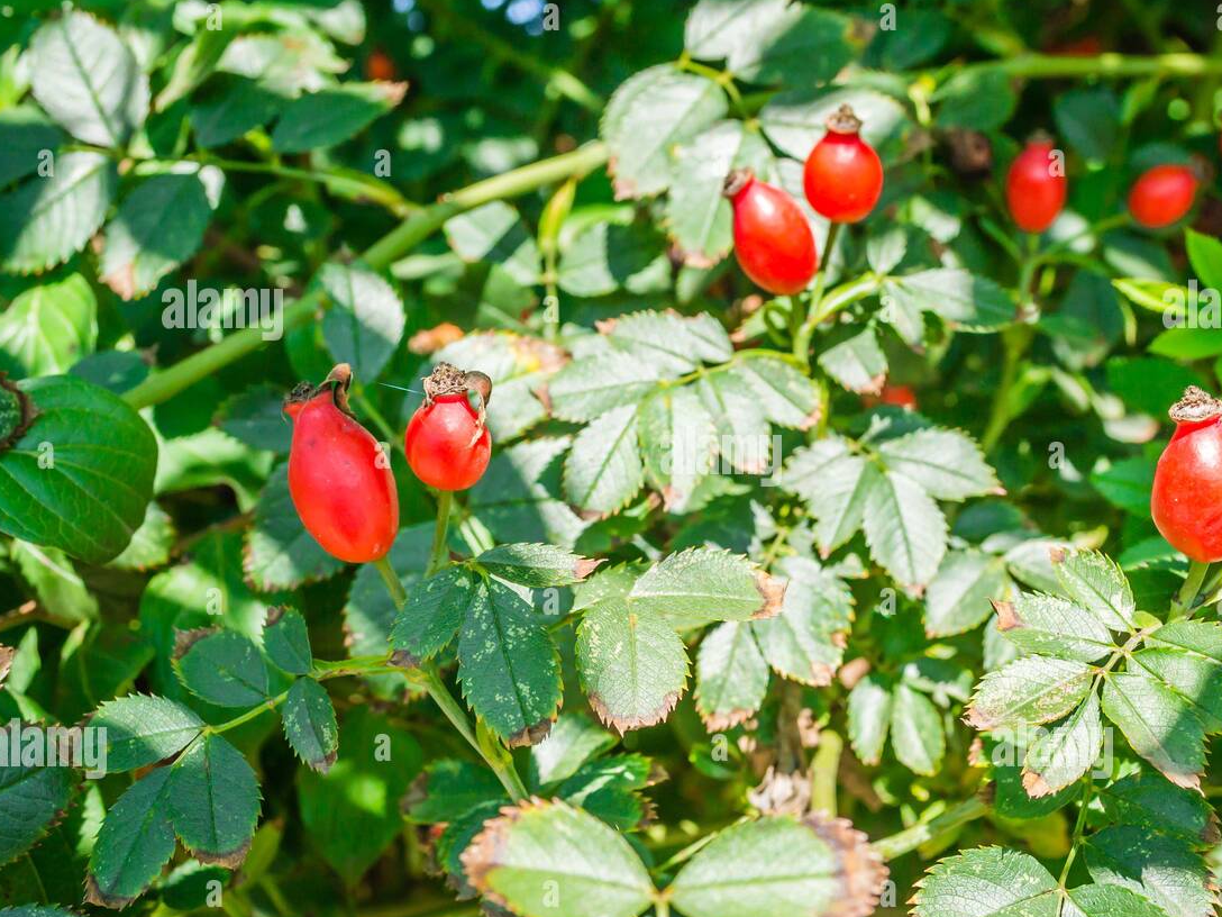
> What does the ripe rosehip fruit @ (339, 473) measure across?
1.2 cm.
> The leaf with brown spot @ (783, 878) — depth?
17.1 cm.
> What is the length of the ripe rosehip fruit @ (339, 473) at its widest or tallest, whichever is longer?
2.3 cm.
